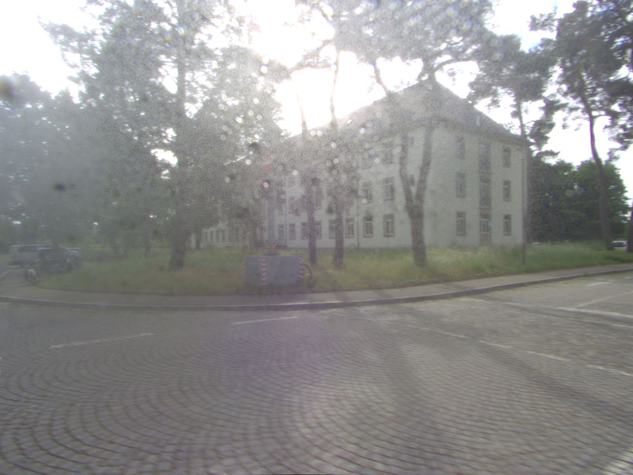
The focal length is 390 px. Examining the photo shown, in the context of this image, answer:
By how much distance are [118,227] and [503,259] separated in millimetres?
45126

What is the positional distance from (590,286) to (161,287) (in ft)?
47.2

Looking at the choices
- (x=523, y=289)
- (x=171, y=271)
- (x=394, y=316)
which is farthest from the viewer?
(x=171, y=271)

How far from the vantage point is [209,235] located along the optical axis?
7872 centimetres

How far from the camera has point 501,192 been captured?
41757 millimetres

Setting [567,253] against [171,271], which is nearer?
[171,271]

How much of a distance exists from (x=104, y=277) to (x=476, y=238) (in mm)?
34480

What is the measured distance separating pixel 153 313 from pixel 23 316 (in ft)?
9.14

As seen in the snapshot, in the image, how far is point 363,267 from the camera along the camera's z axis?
19.7 metres

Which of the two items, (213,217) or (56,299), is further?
(213,217)

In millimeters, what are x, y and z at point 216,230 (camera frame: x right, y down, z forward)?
(-19694, -1318, 75475)

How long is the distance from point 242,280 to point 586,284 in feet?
40.3

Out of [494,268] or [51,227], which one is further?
[51,227]

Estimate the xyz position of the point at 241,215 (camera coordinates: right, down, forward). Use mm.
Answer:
(-3427, -958, 17584)

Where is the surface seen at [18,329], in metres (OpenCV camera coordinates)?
(-5.66, 1.68, 7.08)

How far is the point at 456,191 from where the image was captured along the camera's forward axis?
3717cm

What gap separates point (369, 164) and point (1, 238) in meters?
74.7

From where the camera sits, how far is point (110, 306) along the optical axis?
999cm

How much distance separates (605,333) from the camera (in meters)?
6.62

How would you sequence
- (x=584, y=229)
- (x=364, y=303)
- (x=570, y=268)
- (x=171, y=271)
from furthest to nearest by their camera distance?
(x=584, y=229) → (x=570, y=268) → (x=171, y=271) → (x=364, y=303)

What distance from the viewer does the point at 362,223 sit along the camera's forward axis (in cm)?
4241

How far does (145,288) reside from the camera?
477 inches

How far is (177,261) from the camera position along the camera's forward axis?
18.2 m
